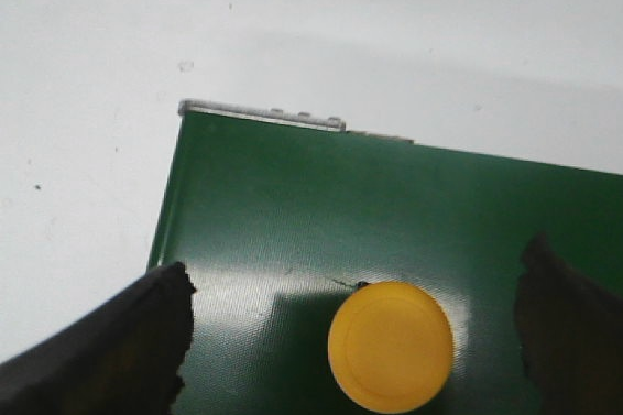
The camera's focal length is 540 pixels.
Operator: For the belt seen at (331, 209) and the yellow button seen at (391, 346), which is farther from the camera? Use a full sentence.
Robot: Measured from the camera, the farther of the belt seen at (331, 209) and the yellow button seen at (391, 346) is the belt.
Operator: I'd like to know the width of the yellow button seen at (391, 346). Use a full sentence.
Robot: The estimated width of the yellow button seen at (391, 346) is 3.8 centimeters.
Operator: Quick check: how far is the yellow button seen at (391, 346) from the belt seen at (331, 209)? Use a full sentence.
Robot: The straight-line distance between the yellow button seen at (391, 346) and the belt seen at (331, 209) is 9.5 centimeters.
